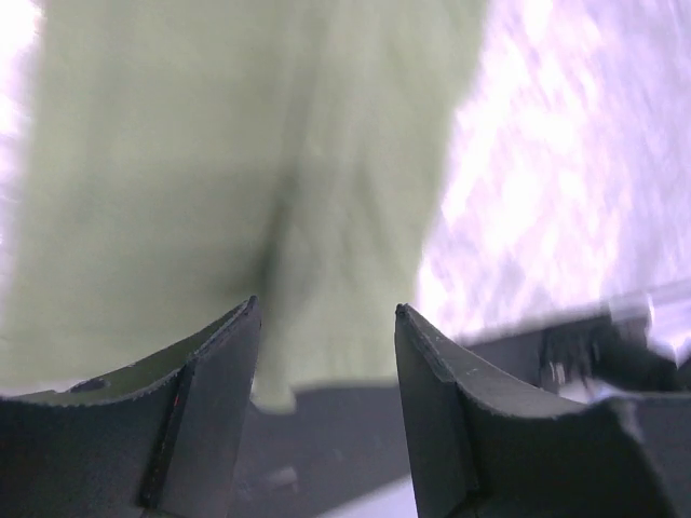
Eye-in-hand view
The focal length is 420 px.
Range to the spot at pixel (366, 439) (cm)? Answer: around 31.8 centimeters
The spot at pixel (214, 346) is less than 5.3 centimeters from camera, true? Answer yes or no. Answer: no
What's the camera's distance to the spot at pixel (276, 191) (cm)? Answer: around 23.1 centimeters
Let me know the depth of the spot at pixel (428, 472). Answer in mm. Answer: around 94 millimeters
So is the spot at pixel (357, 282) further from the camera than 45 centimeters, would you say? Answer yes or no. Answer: no
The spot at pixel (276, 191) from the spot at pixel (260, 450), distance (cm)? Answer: around 16.5 centimeters
